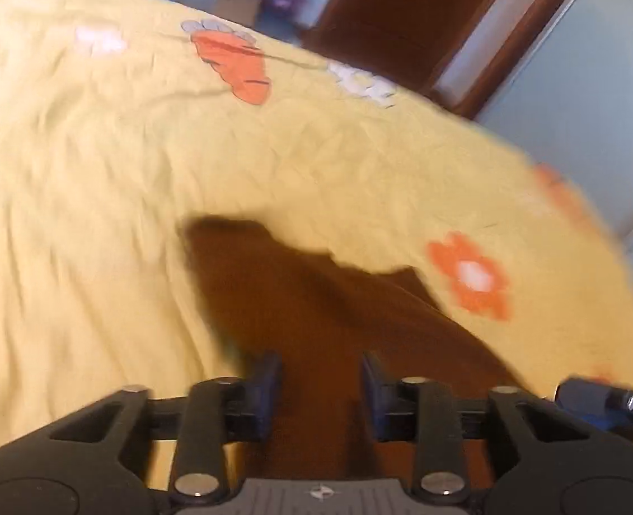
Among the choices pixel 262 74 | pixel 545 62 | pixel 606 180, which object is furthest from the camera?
pixel 545 62

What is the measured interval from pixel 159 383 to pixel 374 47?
2.519 m

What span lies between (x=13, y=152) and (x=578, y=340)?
1.760 ft

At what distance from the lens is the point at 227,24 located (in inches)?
19.22

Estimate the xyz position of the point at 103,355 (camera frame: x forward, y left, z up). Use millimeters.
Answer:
(181, 103, -47)

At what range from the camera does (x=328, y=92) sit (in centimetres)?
47.1

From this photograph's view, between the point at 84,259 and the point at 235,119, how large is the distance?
198 mm

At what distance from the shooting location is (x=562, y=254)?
497 millimetres

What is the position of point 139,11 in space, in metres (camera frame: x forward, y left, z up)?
(0.412, 0.215, 0.298)

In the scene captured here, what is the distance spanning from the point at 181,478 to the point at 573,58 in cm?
146.0

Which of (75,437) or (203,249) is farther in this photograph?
(203,249)

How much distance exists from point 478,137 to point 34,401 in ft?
2.154

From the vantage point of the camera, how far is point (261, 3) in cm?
169.0

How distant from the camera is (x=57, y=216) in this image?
21.1cm

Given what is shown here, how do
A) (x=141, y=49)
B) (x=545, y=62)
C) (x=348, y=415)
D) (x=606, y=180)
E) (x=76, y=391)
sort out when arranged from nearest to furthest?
(x=76, y=391), (x=348, y=415), (x=141, y=49), (x=606, y=180), (x=545, y=62)

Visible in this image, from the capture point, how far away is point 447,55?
2391 millimetres

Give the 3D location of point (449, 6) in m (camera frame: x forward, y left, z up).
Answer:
(2.126, -0.805, 1.523)

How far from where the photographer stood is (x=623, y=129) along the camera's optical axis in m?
0.871

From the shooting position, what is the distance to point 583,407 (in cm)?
15.6

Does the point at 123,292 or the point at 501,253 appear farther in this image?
the point at 501,253

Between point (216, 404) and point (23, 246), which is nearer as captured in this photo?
point (216, 404)

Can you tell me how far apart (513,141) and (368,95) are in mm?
980

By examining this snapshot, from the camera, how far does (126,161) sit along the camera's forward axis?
26.1 cm
